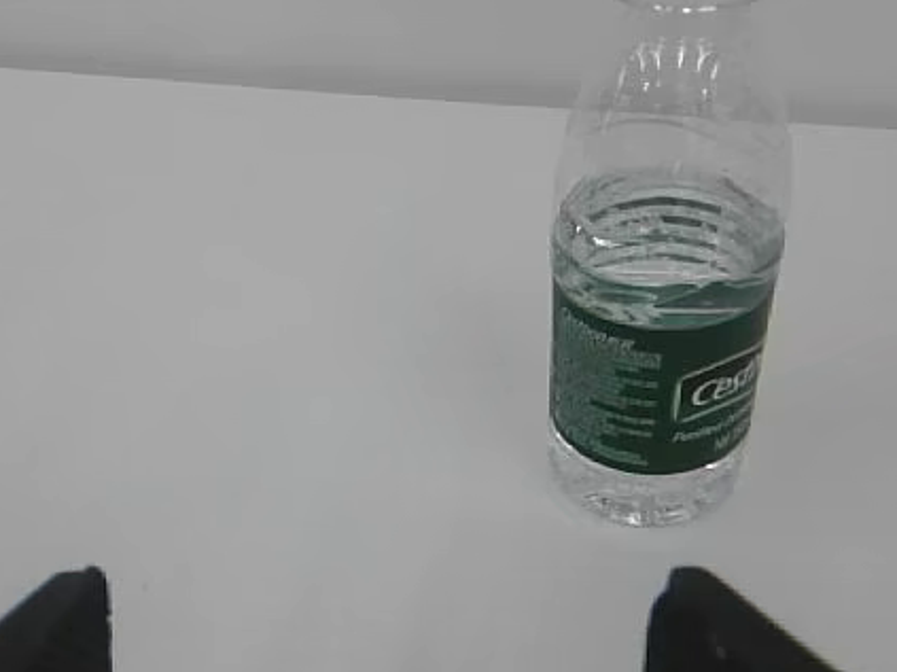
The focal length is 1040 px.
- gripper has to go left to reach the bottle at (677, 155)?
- No.
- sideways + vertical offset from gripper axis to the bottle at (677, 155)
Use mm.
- 75 mm right, then 21 mm up.
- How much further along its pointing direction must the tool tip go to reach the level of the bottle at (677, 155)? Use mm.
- 144 mm.
